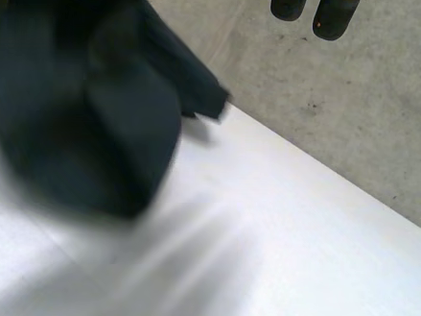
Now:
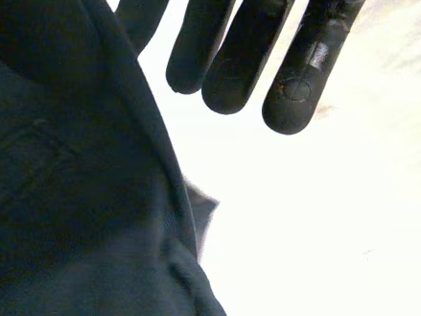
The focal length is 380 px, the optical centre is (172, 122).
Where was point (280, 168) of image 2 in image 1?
[303, 163]
